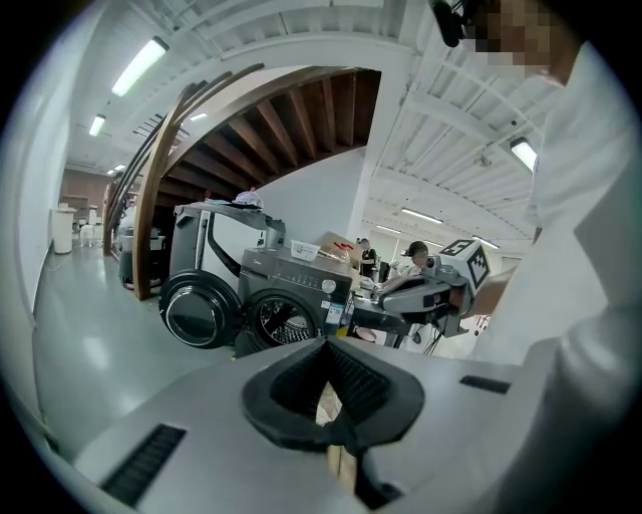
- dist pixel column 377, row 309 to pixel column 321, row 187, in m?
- Straight line: 1.785 m.
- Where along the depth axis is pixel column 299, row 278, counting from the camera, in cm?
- Pixel column 299, row 278 sits about 72.3 cm away.
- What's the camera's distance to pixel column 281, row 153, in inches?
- The camera is 65.4 in from pixel column 281, row 153.
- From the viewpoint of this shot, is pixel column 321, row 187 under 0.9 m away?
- No
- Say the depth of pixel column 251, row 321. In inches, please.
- 31.7 in from the camera.
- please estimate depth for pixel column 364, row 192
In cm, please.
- It's roughly 243.9 cm from the lens.
